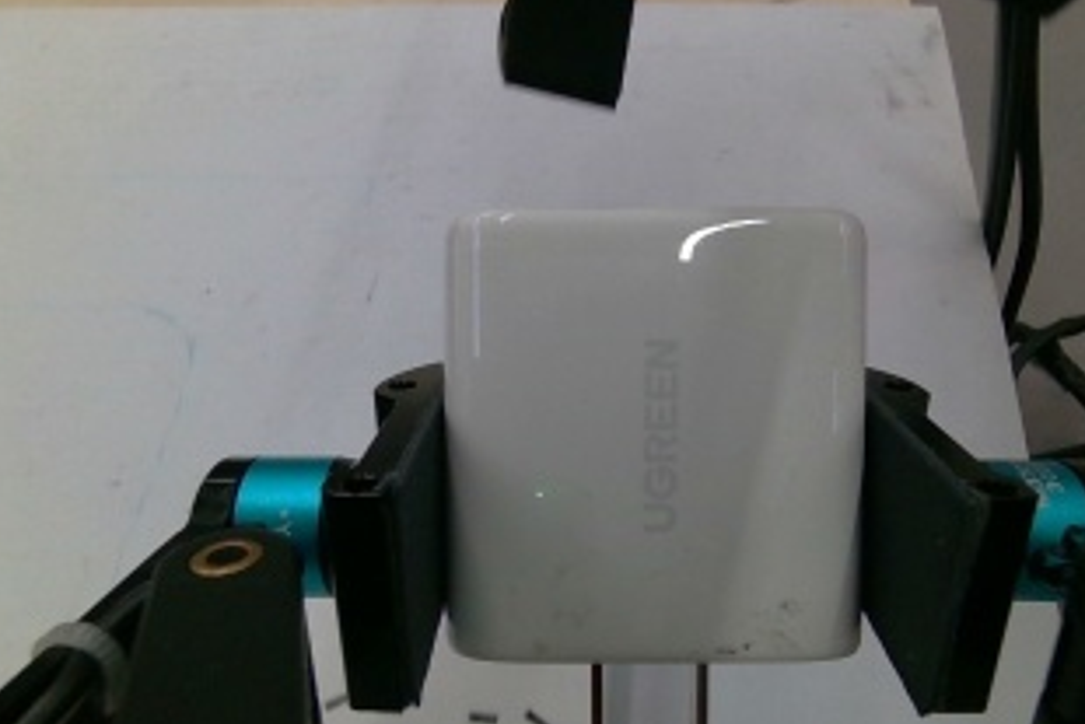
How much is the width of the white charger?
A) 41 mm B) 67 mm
A
